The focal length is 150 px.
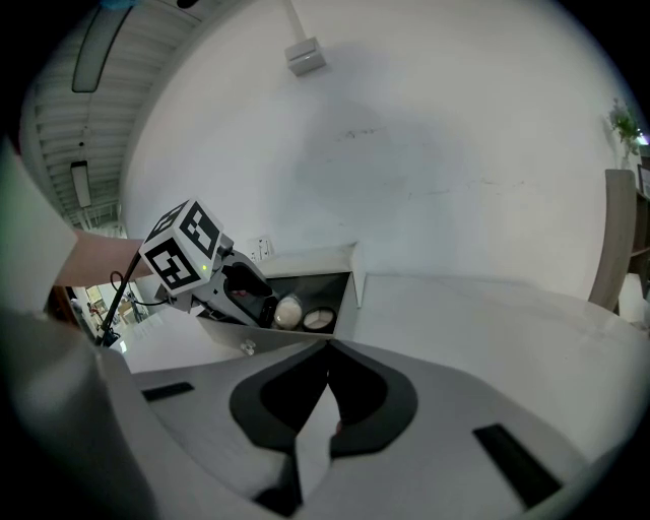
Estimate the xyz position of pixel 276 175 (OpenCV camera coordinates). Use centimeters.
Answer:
(-12.8, -22.2, 34.6)

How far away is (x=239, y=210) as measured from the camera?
0.420m

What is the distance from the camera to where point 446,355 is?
12.5cm

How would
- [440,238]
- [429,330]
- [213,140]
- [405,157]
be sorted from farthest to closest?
[213,140] → [440,238] → [405,157] → [429,330]

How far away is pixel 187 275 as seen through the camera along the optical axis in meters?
0.124

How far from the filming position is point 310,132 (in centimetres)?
28.6

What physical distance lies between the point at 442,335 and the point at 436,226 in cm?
22.3

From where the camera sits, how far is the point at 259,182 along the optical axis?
0.367 meters

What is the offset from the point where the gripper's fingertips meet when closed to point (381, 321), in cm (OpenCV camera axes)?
(8.5, 3.1, 10.1)

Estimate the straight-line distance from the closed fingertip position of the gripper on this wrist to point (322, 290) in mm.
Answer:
159

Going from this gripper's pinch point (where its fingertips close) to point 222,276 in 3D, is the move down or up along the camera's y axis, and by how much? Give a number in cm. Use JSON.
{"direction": "up", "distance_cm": 3.4}

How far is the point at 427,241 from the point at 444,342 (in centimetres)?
21.9

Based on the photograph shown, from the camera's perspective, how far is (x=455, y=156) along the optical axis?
0.705 feet

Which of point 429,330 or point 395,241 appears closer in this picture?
point 429,330

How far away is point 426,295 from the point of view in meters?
0.241

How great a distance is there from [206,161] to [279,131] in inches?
12.69

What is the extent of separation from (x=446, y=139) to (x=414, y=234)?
0.209 metres

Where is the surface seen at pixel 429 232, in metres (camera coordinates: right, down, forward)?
(0.213, -0.065, 0.285)

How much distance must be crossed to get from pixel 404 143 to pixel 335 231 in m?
0.238

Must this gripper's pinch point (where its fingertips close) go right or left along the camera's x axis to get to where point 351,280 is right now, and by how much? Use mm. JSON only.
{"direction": "right", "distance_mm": 41}

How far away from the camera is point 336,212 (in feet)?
1.100

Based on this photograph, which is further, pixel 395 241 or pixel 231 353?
pixel 395 241

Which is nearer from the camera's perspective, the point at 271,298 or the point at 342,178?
the point at 271,298

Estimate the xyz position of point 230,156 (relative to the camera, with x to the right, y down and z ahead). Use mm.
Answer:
(-297, -324, 367)

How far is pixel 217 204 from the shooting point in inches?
17.36

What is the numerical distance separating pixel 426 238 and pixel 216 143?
66.9 centimetres

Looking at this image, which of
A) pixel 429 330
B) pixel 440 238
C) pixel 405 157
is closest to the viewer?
pixel 429 330
